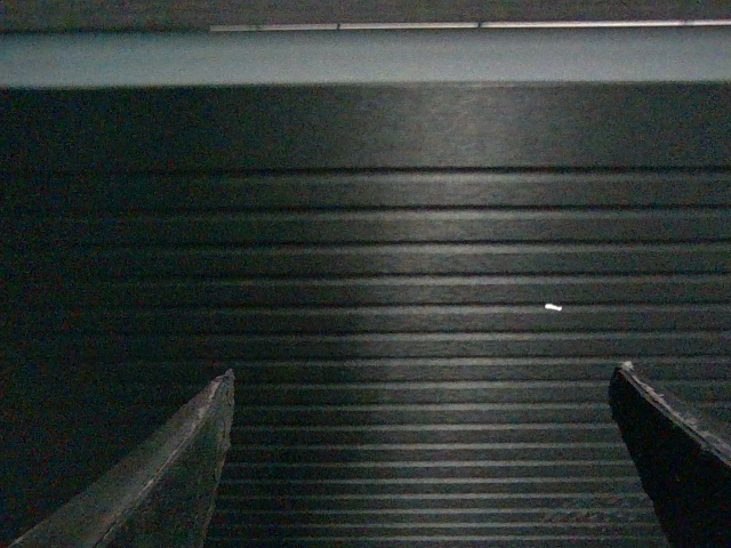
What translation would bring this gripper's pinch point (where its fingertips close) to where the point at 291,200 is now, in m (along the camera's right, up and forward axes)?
(-0.056, 0.070, 0.160)

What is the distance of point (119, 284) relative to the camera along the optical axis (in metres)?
0.291

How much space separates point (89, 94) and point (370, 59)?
14.4 cm

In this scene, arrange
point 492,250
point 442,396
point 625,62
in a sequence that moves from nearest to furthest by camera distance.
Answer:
1. point 625,62
2. point 492,250
3. point 442,396

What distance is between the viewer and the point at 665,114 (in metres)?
0.237

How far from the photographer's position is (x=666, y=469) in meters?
0.079

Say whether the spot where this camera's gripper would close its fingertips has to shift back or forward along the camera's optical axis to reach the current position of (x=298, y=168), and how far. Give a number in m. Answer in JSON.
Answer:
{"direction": "forward", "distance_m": 0.152}

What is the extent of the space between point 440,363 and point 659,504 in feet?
0.804

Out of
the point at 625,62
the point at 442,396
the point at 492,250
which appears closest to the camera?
the point at 625,62

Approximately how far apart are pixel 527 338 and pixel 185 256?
8.99 inches

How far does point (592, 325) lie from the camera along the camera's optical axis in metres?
0.305

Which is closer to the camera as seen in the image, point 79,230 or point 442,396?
point 79,230

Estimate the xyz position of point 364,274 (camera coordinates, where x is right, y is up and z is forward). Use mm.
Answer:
(-5, 5, 288)

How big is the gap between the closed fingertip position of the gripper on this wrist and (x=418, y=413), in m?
0.263

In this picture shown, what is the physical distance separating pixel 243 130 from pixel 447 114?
107 millimetres

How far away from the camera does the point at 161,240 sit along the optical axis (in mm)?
276

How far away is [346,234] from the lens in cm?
27.2

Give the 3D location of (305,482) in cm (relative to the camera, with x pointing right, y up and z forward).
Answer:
(-5.9, -17.3, 39.5)

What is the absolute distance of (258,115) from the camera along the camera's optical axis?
238 mm

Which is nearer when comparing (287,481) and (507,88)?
(507,88)

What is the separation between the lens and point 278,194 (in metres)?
0.260

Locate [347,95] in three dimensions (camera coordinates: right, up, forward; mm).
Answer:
(-13, 96, 234)

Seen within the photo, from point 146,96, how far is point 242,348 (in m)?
0.167

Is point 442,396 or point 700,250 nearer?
point 700,250

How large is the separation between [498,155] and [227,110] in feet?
0.478

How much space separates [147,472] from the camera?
71mm

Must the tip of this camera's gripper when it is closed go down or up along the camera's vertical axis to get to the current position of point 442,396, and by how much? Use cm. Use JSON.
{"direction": "down", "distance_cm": 6.3}
